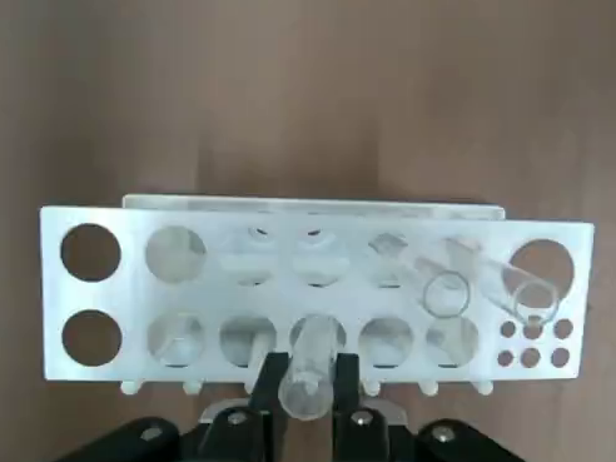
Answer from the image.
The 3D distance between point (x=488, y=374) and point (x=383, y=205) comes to 11.8 centimetres.
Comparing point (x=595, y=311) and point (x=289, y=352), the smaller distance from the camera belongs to point (x=289, y=352).
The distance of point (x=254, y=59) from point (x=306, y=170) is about 6.9 centimetres.
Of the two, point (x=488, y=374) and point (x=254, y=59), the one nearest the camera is point (x=488, y=374).
